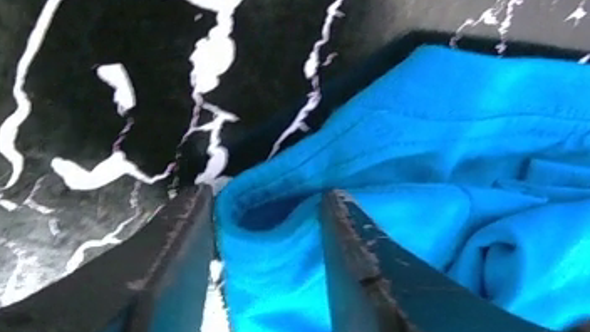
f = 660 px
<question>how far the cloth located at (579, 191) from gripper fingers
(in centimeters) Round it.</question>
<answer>9 centimeters</answer>
